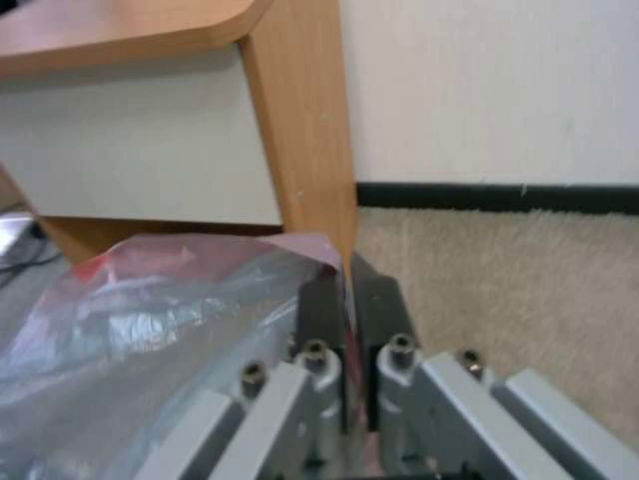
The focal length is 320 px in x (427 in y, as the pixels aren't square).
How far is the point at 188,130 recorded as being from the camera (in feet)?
1.022

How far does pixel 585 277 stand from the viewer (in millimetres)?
599

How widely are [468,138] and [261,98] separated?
49.6 cm

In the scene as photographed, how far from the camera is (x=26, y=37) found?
0.317 meters

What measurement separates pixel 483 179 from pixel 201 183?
57.2cm

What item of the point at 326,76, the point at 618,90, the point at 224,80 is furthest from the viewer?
the point at 618,90

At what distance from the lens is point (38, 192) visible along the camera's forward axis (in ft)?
1.371

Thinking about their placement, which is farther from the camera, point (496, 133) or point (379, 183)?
point (379, 183)

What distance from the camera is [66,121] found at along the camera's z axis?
13.30 inches

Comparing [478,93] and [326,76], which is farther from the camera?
[478,93]

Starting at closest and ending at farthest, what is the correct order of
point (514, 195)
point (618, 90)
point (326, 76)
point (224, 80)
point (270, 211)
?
point (224, 80) → point (270, 211) → point (326, 76) → point (618, 90) → point (514, 195)

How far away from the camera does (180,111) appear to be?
300mm

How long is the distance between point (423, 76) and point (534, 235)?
337 mm

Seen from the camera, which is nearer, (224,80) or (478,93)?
(224,80)

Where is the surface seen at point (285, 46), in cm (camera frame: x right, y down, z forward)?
(-3.5, -14.0, 31.5)

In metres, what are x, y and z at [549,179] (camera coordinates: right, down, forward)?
(0.452, -0.092, 0.647)

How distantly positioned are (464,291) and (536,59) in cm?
31.8

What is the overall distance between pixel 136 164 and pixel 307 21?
0.226 m

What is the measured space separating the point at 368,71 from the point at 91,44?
45.4 centimetres

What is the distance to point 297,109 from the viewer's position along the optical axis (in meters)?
0.351

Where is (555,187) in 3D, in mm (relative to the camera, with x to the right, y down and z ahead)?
(469, -81, 653)

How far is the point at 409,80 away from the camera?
1.964 feet

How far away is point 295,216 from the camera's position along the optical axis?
0.357m
